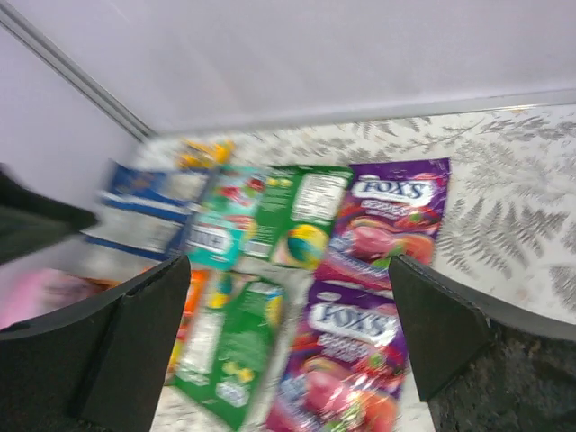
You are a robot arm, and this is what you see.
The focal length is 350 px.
(1) Which of point (x=310, y=92) and point (x=367, y=362) is the camera farther from? Answer in a sentence.
Solution: It's point (x=310, y=92).
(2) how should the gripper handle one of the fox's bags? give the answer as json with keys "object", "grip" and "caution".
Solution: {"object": "fox's bag", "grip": "pinch gently across the bag or by an edge", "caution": "don't squeeze hard, the wrapper could tear or the contents get crushed"}
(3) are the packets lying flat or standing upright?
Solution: they're lying flat on the surface.
(4) What's the camera depth reading for the purple packet at (x=346, y=369)? Round it. Tell me briefly.
Solution: Roughly 14 inches from the viewpoint.
(5) Looking at this photo, what's the depth of point (x=287, y=115)? Round it. Tell me briefly.
Solution: Depth: 25 inches.
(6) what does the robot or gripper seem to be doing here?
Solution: it looks like it's picking up or arranging snack or candy packets laid out on a table.
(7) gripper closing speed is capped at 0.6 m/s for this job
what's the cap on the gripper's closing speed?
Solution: 0.6 m/s
(8) distance from camera to point (x=305, y=368)? Round it. Tell me briefly.
Solution: Estimated at 15 inches.
